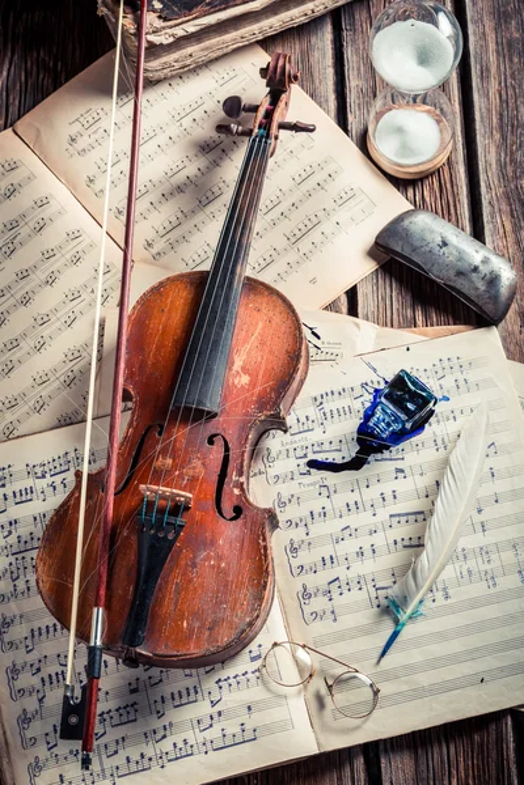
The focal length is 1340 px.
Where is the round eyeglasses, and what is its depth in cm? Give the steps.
Position in the image: (303, 671)
Endpoints: (266, 653), (376, 703)
Apparent span = sqrt((376 - 266)^2 + (703 - 653)^2) = 121 px
Physical span: about 11.0 cm
Distance from the camera = focal length * physical span / apparent span = 1340 * 11.0 / 121 = 121.8 cm
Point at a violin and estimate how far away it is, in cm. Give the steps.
Position in the image: (189, 446)
Endpoints: (131, 666), (283, 54)
Apparent span = sqrt((283 - 131)^2 + (666 - 54)^2) = 631 px
Physical span: about 53.7 cm
Distance from the camera = focal length * physical span / apparent span = 1340 * 53.7 / 631 = 114.0 cm
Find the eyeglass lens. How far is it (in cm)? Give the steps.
Position in the image: (354, 695)
Endpoints: (338, 677), (370, 713)
Apparent span = sqrt((370 - 338)^2 + (713 - 677)^2) = 48 px
Physical span: about 4.4 cm
Distance from the camera = focal length * physical span / apparent span = 1340 * 4.4 / 48 = 122.8 cm
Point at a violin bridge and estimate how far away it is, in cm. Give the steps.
Position in the image: (167, 495)
Endpoints: (139, 488), (191, 501)
Apparent span = sqrt((191 - 139)^2 + (501 - 488)^2) = 54 px
Physical span: about 4.5 cm
Distance from the camera = focal length * physical span / apparent span = 1340 * 4.5 / 54 = 111.7 cm
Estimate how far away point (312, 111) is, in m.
1.354
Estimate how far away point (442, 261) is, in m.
1.292
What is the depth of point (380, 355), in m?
1.288
